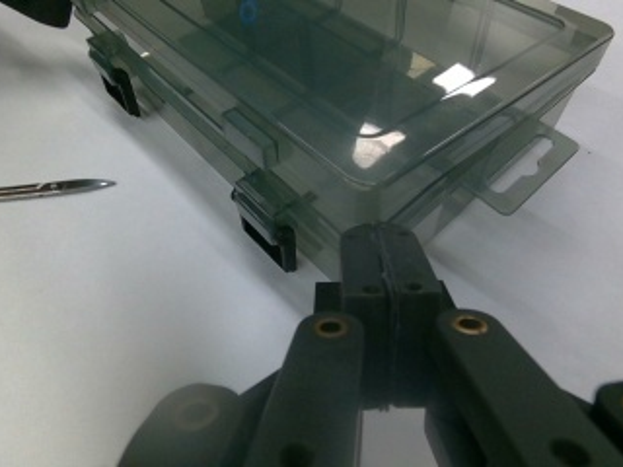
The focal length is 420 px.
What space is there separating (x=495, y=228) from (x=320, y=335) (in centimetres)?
11.7

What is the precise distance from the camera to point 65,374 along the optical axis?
142 mm

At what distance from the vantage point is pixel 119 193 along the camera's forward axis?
18.5 centimetres

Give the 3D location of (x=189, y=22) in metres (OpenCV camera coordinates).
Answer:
(-0.071, -0.124, 0.251)

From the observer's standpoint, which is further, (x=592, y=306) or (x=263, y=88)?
(x=263, y=88)

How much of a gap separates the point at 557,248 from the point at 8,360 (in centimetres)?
19.6

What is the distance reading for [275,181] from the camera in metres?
0.117

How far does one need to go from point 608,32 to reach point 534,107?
5.0 cm

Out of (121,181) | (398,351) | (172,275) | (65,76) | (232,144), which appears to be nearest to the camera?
(398,351)

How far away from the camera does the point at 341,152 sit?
184mm

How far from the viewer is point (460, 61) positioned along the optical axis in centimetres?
20.0

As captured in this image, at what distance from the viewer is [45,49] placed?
25.6 centimetres

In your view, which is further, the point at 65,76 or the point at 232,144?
the point at 65,76

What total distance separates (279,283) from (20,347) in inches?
3.53

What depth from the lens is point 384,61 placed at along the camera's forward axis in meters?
0.217

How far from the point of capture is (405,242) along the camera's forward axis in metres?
0.089

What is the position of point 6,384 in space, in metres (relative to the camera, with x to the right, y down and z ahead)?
(-0.098, 0.049, 0.142)
